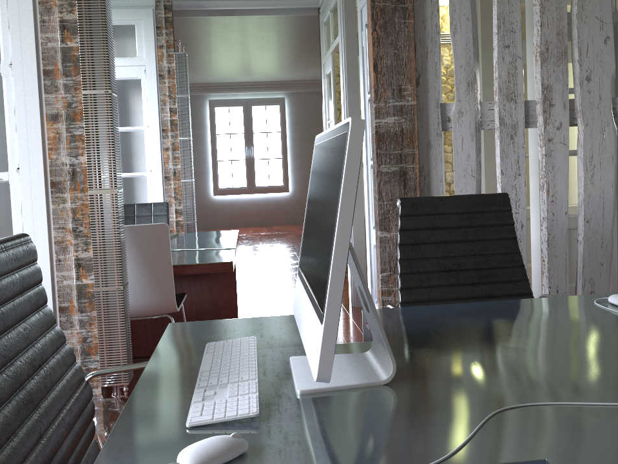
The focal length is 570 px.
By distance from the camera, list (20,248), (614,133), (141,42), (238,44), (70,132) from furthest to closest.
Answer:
(238,44), (141,42), (614,133), (70,132), (20,248)

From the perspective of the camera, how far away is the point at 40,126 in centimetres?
227

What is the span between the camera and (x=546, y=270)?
2.49 m

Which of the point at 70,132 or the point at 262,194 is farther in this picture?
the point at 262,194

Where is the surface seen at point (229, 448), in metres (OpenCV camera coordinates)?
(-0.11, 0.30, 0.82)

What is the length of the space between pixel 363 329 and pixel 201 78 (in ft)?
33.1

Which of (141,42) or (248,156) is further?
(248,156)

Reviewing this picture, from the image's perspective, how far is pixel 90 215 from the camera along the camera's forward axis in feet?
7.52

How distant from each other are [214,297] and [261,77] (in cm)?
825

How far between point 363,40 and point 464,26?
1.47m

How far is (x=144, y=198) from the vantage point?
5733mm

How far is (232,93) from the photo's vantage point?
11704 millimetres

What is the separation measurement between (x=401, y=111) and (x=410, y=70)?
0.17 m

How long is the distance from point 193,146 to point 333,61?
7.13m

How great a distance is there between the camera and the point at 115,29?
18.1ft

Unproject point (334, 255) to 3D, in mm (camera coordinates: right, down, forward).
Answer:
(39, 35, 879)

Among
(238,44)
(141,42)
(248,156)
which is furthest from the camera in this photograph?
(248,156)

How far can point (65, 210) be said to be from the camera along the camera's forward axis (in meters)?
2.30

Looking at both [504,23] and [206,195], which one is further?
[206,195]

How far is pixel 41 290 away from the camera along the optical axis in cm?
131

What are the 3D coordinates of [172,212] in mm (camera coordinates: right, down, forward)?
(-1300, -185, 5421)

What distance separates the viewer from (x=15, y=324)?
3.77 feet

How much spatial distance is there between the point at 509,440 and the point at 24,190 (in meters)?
2.09
